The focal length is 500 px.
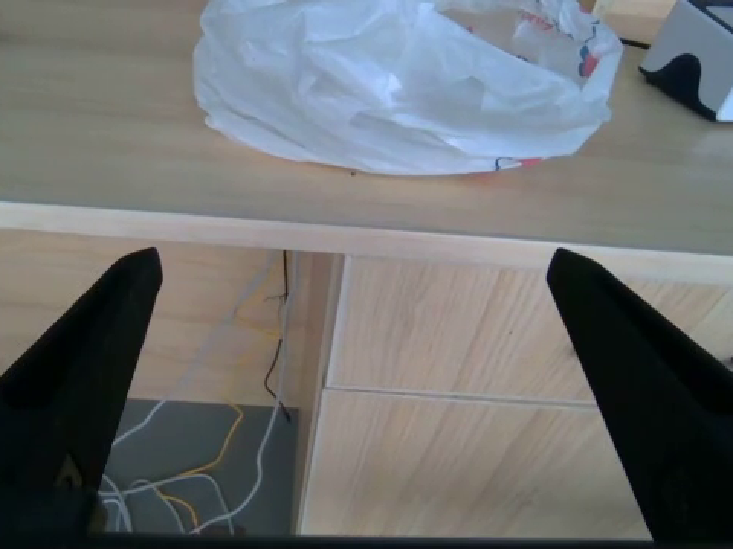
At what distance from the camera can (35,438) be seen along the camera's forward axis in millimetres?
66

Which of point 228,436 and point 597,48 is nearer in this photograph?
point 597,48

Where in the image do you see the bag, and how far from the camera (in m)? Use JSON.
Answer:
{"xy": [399, 77], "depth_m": 0.232}

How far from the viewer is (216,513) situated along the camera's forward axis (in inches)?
40.02

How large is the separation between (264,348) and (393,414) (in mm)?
675

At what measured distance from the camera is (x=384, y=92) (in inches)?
9.32

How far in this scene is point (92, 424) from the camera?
0.272 ft

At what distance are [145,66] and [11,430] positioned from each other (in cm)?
40.4

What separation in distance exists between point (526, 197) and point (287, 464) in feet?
3.141

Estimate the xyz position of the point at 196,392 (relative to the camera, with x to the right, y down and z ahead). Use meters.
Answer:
(-0.400, 0.279, 1.134)

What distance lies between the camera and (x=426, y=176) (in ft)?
1.046

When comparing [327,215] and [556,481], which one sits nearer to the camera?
[327,215]

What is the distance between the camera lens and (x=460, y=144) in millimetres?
267

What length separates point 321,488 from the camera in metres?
0.480

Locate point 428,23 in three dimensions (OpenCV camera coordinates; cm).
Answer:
(2.6, -10.6, 21.7)

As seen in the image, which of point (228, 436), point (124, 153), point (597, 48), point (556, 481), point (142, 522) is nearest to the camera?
point (124, 153)

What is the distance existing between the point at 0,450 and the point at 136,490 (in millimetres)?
1143

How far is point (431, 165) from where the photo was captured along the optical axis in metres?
0.285
